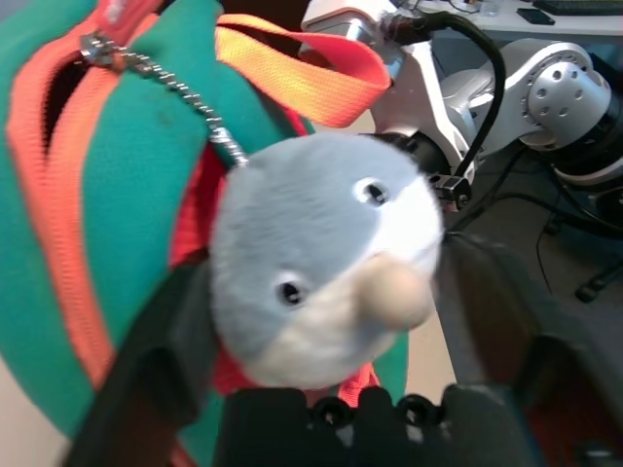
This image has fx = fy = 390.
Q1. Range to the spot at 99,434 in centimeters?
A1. 6.3cm

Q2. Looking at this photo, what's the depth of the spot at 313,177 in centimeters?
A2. 9.6cm

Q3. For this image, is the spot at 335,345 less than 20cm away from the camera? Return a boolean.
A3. True

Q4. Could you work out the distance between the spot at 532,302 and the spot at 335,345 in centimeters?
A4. 4.4cm

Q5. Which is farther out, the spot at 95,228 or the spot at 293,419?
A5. The spot at 95,228

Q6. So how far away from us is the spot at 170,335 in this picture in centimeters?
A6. 7.9cm

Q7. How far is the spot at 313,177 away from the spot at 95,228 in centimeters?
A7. 5.6cm

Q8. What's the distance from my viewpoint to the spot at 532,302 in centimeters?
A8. 8.0cm

